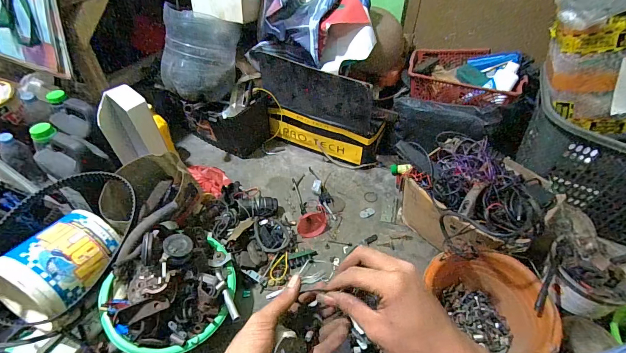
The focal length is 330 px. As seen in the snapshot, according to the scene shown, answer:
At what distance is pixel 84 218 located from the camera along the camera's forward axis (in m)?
0.741

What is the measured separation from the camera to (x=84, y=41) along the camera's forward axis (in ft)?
2.955

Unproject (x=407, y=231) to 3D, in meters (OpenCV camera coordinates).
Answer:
(0.280, 0.162, 0.976)

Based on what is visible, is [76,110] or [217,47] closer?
[76,110]

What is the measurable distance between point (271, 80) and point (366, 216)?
1.805 feet

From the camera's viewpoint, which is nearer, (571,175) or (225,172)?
(571,175)

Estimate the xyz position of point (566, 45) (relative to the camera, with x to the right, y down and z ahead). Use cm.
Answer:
(60.1, -31.1, 78.0)

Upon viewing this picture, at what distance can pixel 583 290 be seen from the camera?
2.244 feet

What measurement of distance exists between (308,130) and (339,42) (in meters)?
0.323

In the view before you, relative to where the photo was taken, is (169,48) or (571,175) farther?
(169,48)

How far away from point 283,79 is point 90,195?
2.106ft

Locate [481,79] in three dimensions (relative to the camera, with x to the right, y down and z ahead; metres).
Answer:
(0.536, -0.309, 1.046)

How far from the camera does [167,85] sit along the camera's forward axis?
109.5cm

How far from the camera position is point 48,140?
79.2cm

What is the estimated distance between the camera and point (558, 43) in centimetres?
80.5

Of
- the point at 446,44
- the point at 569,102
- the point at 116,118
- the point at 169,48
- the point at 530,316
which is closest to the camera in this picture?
the point at 530,316

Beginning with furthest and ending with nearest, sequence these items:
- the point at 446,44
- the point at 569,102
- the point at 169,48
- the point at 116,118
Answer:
the point at 446,44 → the point at 169,48 → the point at 116,118 → the point at 569,102

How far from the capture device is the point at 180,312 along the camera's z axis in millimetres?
666

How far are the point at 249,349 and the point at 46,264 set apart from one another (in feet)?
1.907

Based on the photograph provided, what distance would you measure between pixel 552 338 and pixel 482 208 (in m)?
0.271

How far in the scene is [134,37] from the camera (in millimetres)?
1019

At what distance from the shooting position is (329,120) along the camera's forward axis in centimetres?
109.7

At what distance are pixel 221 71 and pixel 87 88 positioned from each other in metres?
0.392
